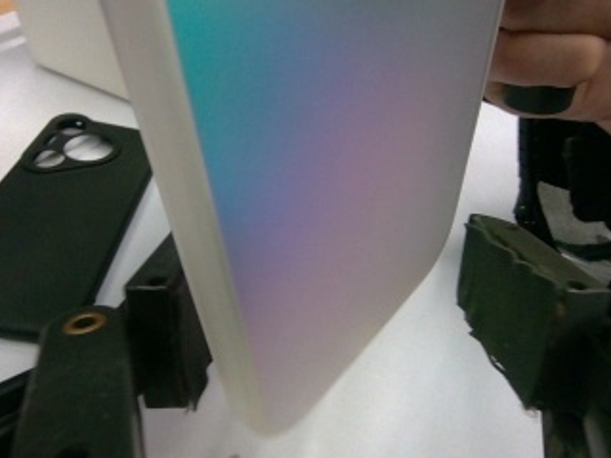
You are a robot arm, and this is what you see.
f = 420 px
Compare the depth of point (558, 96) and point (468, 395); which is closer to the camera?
point (558, 96)
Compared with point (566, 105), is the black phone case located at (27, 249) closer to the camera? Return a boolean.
false
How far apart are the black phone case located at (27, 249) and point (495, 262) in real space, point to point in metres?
0.222 m
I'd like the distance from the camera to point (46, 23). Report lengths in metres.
0.298 m
